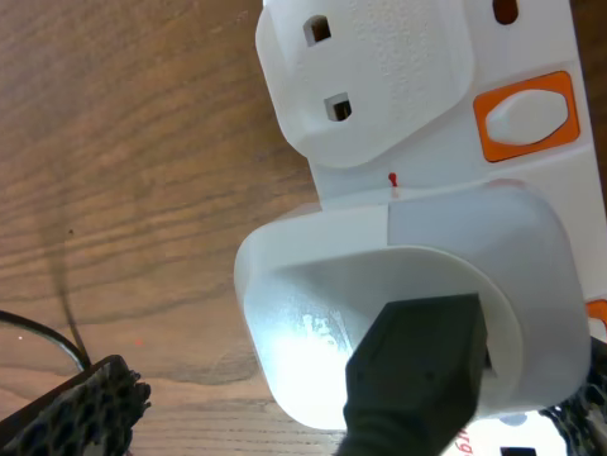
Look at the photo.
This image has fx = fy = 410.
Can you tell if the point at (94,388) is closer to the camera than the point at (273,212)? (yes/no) yes
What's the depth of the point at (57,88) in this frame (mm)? 166 millimeters
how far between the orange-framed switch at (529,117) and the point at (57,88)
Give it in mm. 170 millimeters
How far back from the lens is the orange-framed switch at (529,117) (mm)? 86 millimeters
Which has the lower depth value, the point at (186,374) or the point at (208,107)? the point at (208,107)
